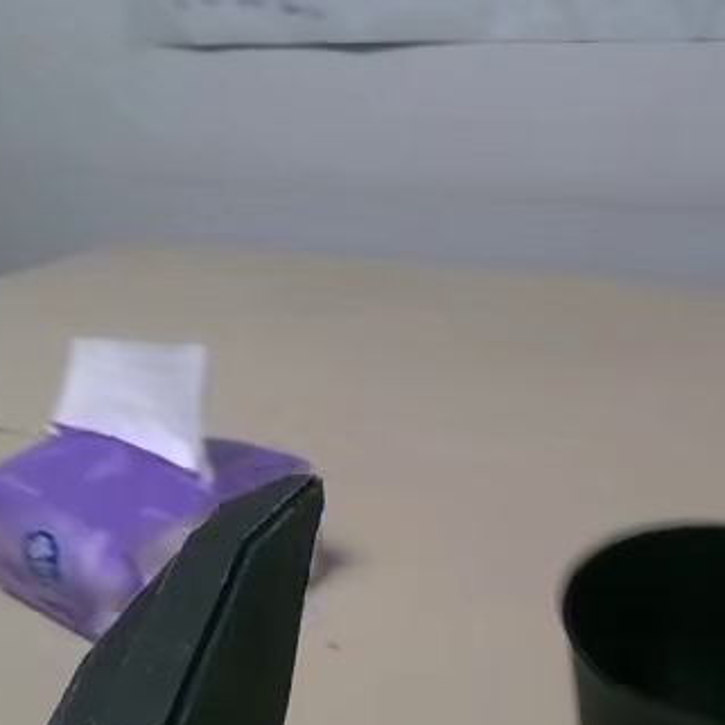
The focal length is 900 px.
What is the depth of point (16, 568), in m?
0.383
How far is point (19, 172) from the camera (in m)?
1.712
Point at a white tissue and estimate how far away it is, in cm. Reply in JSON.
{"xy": [134, 391], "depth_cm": 40.0}
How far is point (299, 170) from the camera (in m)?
1.554
